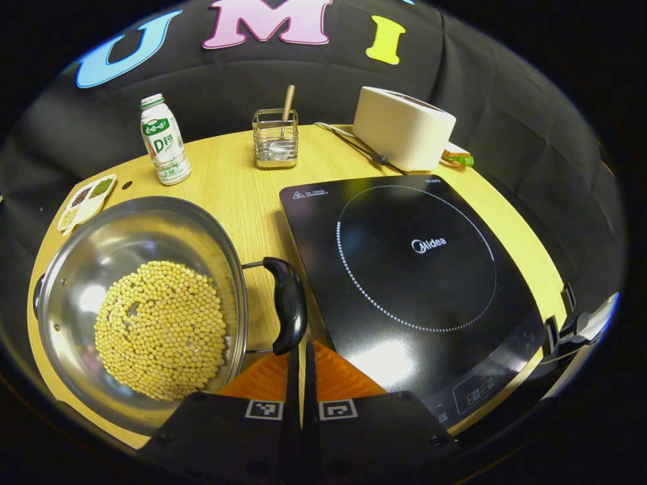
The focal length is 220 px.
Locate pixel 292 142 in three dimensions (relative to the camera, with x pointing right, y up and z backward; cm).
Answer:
(-5.0, 19.7, -33.3)

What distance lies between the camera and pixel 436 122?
272mm

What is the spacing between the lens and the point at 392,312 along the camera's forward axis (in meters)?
0.158

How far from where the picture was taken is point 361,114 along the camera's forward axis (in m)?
0.412

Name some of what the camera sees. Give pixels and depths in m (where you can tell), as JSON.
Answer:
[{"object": "black induction cooktop", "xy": [414, 269], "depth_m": 0.185}, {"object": "steel pot", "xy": [137, 303], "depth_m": 0.166}, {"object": "light wooden tabletop", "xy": [235, 182], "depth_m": 0.326}, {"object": "white toaster", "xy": [404, 126], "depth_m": 0.311}, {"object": "wire utensil holder", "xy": [275, 138]}, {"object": "small drink bottle", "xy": [163, 140], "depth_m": 0.237}]

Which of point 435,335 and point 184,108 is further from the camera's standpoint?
point 184,108

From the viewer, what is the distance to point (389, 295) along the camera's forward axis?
6.59 inches

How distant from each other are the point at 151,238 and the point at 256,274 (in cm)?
13.9

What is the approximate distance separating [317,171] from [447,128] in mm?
262

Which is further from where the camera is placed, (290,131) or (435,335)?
(290,131)

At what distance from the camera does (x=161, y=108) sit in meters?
0.198

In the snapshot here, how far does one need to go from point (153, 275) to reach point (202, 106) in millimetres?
538

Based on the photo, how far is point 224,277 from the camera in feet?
0.615

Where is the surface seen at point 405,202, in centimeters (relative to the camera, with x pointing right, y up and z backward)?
(9.9, 5.4, -24.3)

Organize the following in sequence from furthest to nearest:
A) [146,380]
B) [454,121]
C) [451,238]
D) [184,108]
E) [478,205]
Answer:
[184,108], [478,205], [454,121], [451,238], [146,380]

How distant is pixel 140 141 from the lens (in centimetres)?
38.1

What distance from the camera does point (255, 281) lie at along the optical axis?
0.218m

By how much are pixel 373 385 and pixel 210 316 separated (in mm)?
165
